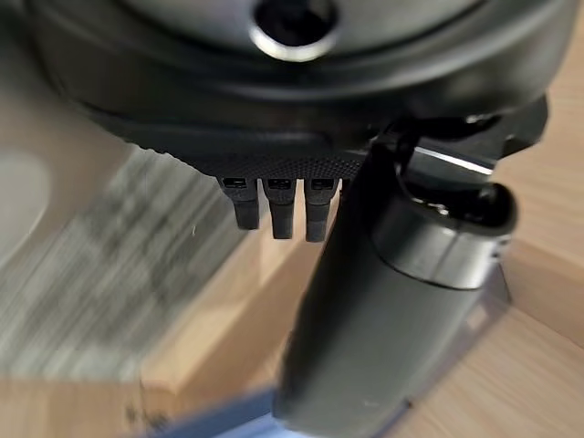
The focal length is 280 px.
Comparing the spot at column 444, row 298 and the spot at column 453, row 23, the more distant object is the spot at column 444, row 298.
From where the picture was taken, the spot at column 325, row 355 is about 8.8 centimeters away.
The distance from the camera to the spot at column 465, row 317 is 7.1 centimeters.
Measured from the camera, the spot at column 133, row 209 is 58.7 centimeters away.
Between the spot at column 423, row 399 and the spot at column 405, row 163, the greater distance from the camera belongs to the spot at column 423, row 399.
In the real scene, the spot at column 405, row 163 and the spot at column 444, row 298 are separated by 3.2 centimeters, point to point.
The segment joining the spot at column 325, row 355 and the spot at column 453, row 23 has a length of 8.6 centimeters.
